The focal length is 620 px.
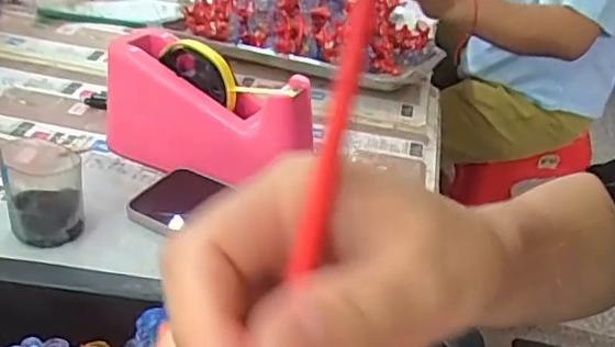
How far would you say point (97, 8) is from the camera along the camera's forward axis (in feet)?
3.343

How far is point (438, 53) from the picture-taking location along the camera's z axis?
0.842 m

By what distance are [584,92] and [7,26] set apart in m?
0.973

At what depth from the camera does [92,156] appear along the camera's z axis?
0.589 meters

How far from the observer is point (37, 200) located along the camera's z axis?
18.41 inches

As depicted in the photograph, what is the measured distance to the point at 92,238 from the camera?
490mm

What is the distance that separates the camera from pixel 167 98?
546mm

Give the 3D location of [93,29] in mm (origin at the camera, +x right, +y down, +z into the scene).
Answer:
(-299, -202, 864)

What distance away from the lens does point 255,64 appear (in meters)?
0.755

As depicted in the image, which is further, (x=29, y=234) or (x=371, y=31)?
(x=371, y=31)

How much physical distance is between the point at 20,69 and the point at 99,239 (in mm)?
356

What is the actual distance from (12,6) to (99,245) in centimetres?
60.6

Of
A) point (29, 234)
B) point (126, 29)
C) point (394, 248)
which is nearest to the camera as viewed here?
point (394, 248)

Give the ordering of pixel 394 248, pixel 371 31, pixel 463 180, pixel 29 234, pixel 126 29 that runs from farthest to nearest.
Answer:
1. pixel 463 180
2. pixel 126 29
3. pixel 371 31
4. pixel 29 234
5. pixel 394 248

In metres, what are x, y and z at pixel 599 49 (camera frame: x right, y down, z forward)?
(0.515, -0.218, 1.093)

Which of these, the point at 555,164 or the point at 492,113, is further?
the point at 555,164

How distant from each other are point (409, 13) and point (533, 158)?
0.432 metres

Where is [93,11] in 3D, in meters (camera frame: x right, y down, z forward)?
(-0.350, -0.265, 1.012)

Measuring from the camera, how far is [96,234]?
497mm

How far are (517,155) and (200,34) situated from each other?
2.404ft

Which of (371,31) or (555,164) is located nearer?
(371,31)

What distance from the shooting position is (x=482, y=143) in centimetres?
117.3

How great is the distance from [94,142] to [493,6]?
54.2cm
